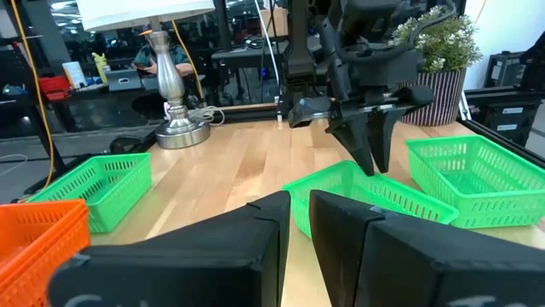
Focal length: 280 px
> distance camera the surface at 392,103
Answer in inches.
13.0
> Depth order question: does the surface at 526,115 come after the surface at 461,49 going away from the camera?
yes
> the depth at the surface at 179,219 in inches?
16.4
